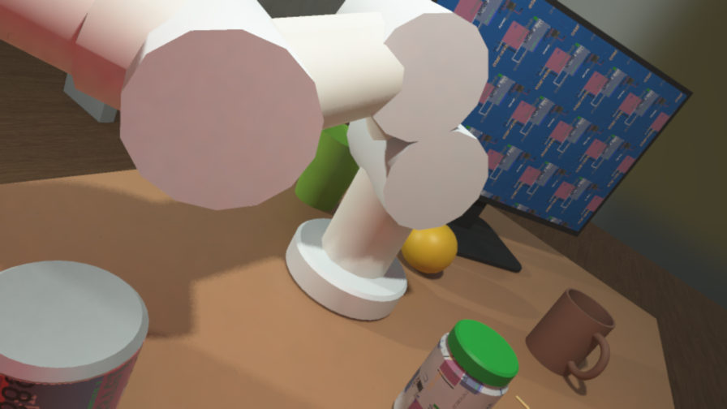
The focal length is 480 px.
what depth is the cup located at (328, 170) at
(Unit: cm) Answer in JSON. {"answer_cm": 63.4}
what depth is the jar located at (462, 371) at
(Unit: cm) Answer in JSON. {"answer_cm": 36.0}
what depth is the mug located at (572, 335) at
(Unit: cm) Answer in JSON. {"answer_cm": 58.0}
